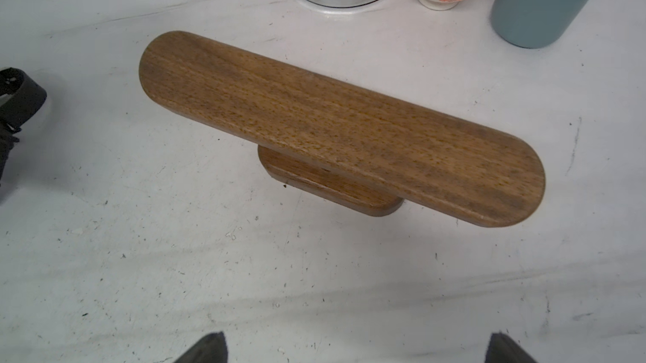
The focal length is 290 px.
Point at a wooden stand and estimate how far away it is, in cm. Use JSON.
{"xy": [340, 125], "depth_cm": 17.1}
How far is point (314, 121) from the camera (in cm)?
17.3
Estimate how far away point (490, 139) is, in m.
0.16
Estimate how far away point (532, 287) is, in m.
0.21
